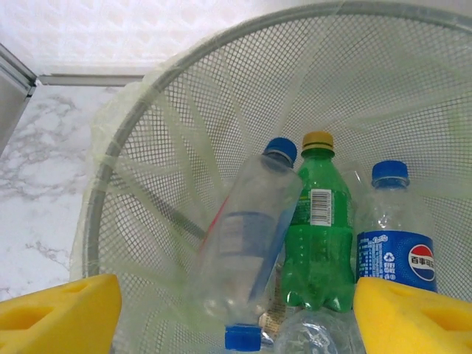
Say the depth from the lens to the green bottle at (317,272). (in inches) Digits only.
9.3
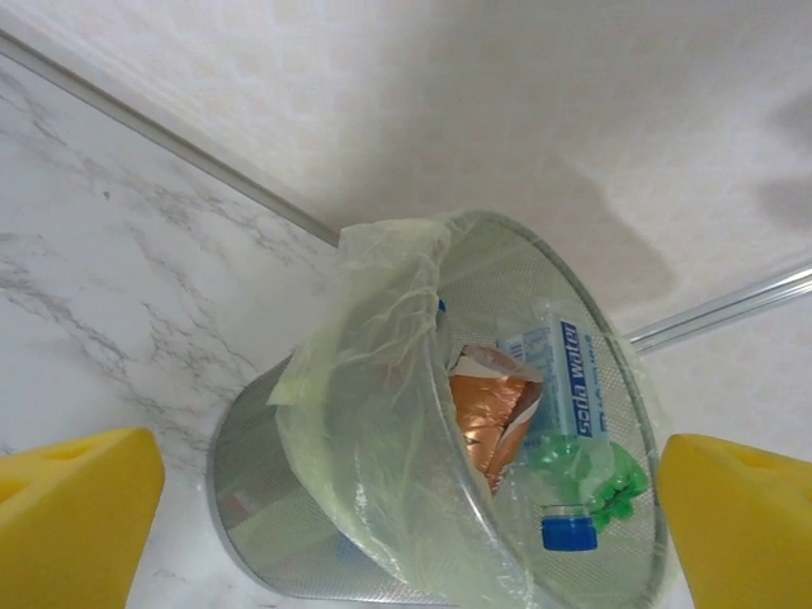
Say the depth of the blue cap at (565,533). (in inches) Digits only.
11.9
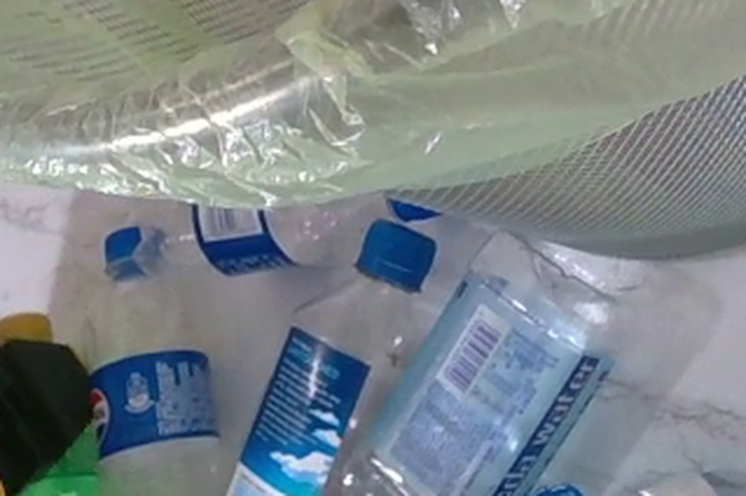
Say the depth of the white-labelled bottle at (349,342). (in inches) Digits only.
14.7
